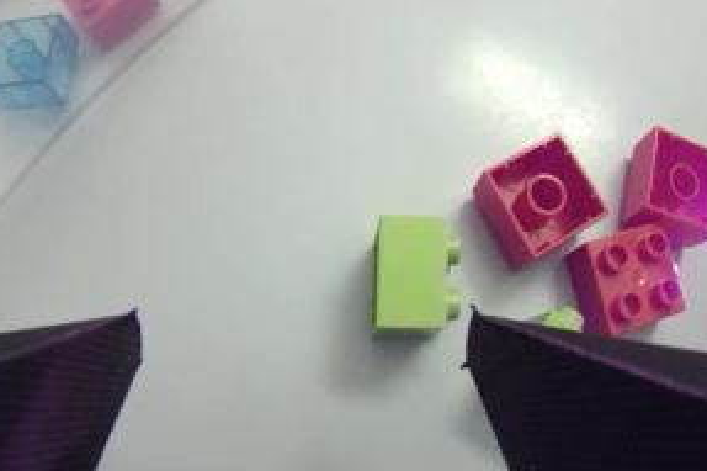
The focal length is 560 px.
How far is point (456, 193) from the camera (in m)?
0.187
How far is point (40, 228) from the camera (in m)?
0.194
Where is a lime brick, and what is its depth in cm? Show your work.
Position in the image: (405, 274)
Edges: (416, 215), (416, 336)
Span in pixels = 336 − 215 = 121 px
Real span ≈ 3.3 cm
Depth = focal length × real span / span in pixels = 560 × 3.3 / 121 = 15.3 cm
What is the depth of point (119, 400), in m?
0.097
